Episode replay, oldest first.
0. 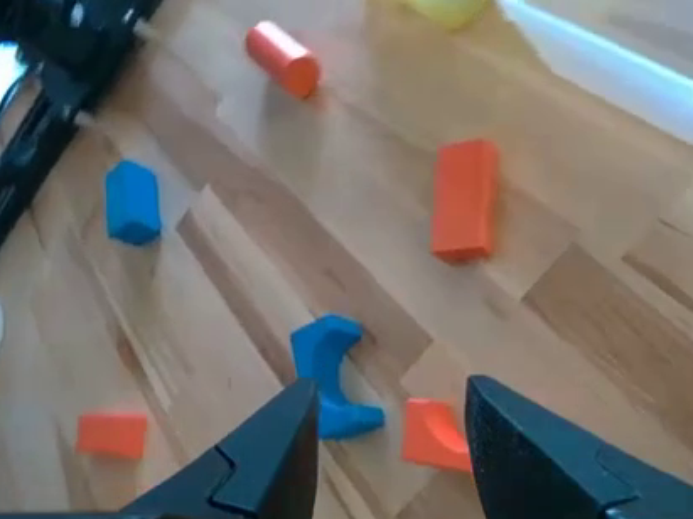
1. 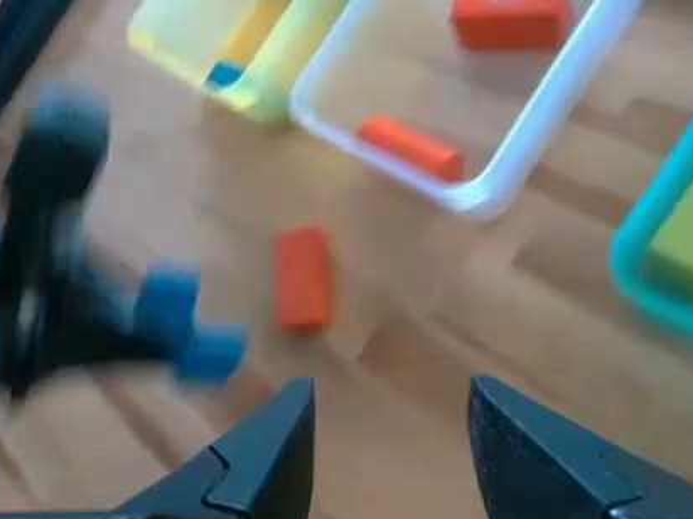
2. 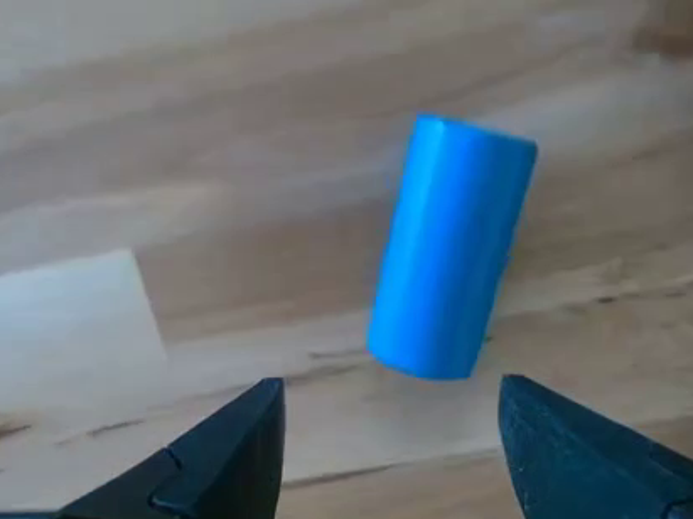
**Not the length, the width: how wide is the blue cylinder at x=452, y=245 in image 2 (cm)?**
3.0 cm

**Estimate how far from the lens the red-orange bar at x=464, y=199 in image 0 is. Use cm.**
28.6 cm

